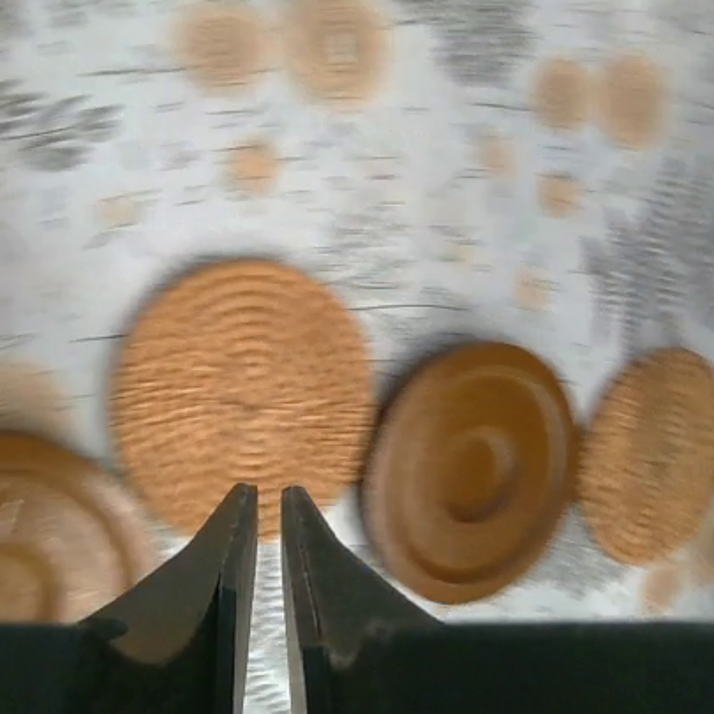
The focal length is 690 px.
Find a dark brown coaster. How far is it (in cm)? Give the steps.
Pixel: (473, 466)
Opposite edges: (421, 593), (522, 349)
Size in pixels = sqrt((522 - 421)**2 + (593 - 349)**2) = 264 px
Real size ~ 10.5 cm
Distance = focal length * real size / size in pixels = 690 * 10.5 / 264 = 27.4 cm
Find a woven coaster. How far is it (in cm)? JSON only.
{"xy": [245, 376], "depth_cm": 23.2}
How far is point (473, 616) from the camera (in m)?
0.303
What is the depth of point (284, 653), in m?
0.264
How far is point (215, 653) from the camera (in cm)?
7.2
